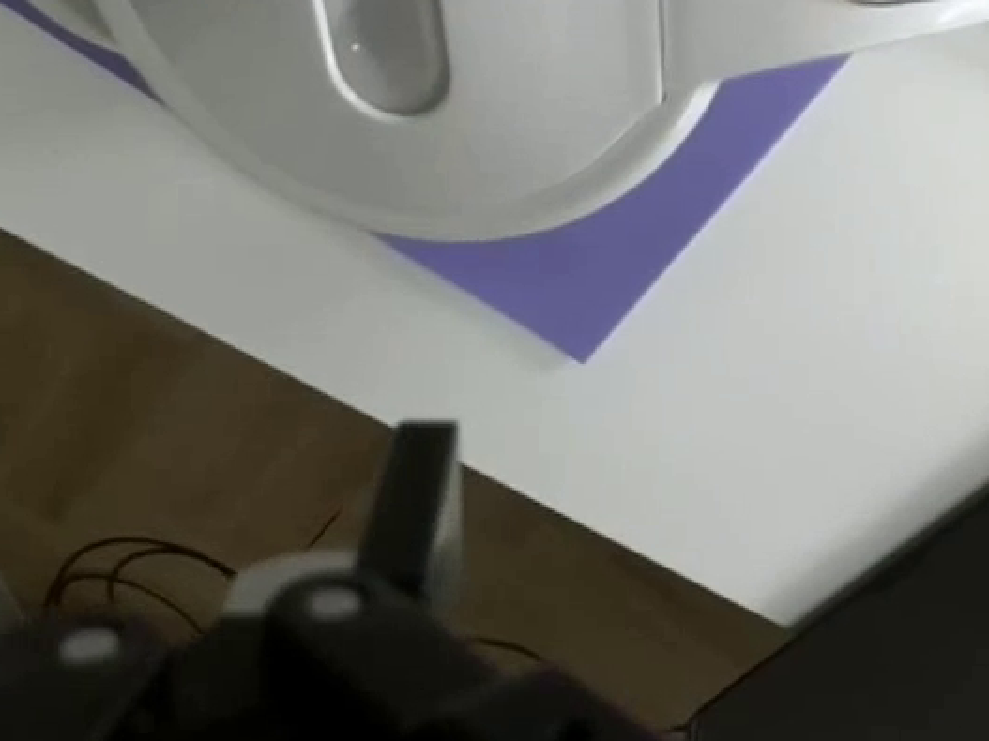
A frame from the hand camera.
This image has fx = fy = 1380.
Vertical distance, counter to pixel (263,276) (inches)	0.0
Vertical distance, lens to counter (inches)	15.3
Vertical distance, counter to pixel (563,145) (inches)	7.1
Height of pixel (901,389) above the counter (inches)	0.0
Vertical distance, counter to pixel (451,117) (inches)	7.2
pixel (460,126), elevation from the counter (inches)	7.2
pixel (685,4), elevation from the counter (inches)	6.8
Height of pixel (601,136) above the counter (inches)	7.1
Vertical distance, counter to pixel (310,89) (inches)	7.2
